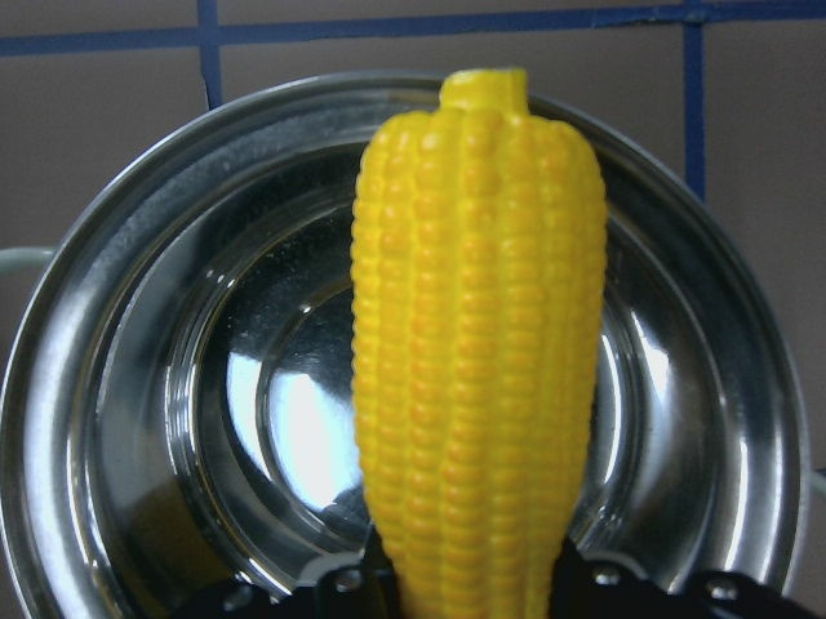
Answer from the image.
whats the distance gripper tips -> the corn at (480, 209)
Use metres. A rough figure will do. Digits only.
0.09

